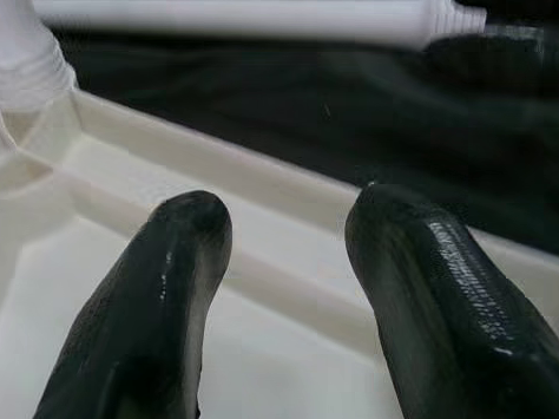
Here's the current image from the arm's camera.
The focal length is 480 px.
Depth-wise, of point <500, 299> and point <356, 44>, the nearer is point <500, 299>.
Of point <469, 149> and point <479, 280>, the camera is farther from point <469, 149>.
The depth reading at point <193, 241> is 0.078 metres.
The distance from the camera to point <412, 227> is 0.075 metres.
